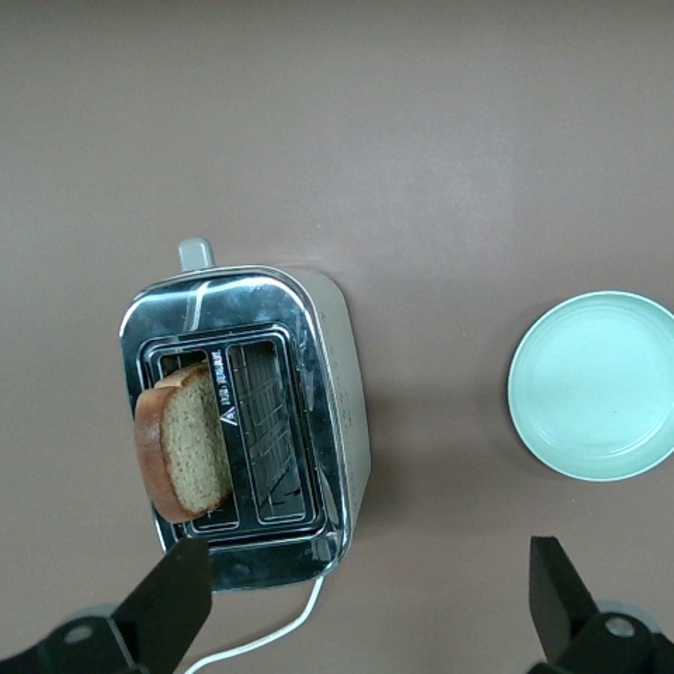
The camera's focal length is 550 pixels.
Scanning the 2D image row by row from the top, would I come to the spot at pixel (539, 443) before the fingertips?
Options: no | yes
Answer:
yes
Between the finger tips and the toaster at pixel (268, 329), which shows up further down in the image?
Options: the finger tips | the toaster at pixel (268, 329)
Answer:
the finger tips
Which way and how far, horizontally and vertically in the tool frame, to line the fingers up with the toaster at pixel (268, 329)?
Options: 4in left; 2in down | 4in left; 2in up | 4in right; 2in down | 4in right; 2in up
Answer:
4in left; 2in up
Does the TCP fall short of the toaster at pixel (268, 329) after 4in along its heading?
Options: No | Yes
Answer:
Yes
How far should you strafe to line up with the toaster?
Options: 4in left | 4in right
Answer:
4in left
